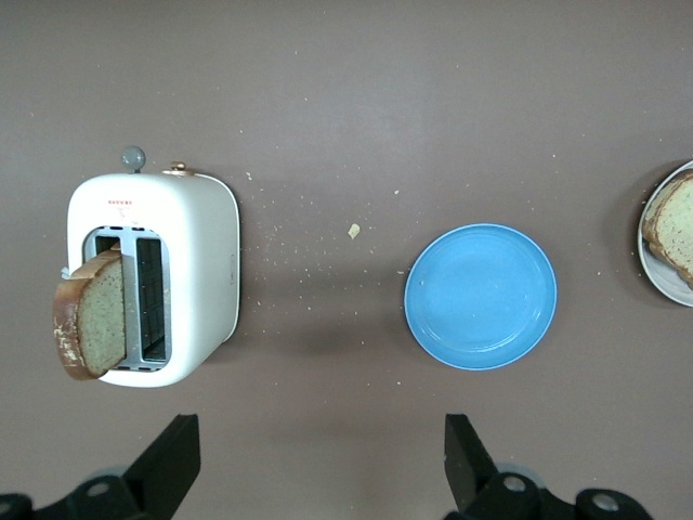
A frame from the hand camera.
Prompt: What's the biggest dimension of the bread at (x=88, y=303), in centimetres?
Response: 10.5

